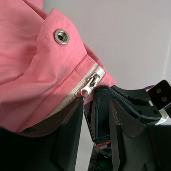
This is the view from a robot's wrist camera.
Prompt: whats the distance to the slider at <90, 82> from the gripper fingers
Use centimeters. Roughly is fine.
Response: 2

